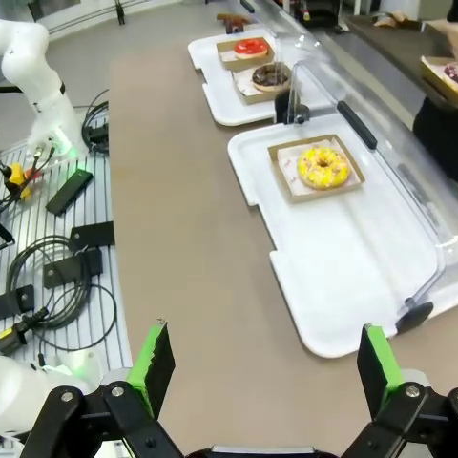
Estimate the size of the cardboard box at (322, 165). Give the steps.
Physical size ~ 14.9 cm
Edges: (277, 176), (354, 159)
Size in the image = sqrt((354 - 277)**2 + (176 - 159)**2) = 79 px
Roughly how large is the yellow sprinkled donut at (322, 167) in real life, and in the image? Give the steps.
Physical size ~ 9.3 cm
Edges: (298, 168), (349, 168)
Size in the image = 349 - 298 = 51 px
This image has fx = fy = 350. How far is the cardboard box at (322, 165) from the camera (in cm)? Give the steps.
Distance = focal length * physical size / size in the image = 350 * 14.9 / 79 = 66.0 cm
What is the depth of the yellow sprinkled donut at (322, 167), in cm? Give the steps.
Distance = focal length * physical size / size in the image = 350 * 9.3 / 51 = 63.8 cm
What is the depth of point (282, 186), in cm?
61.8
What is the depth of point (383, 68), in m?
2.47
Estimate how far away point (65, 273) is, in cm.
70.4
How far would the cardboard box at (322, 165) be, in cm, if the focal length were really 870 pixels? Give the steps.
Distance = focal length * physical size / size in the image = 870 * 14.9 / 79 = 164.1 cm
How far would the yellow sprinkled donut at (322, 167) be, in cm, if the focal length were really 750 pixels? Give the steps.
Distance = focal length * physical size / size in the image = 750 * 9.3 / 51 = 136.8 cm
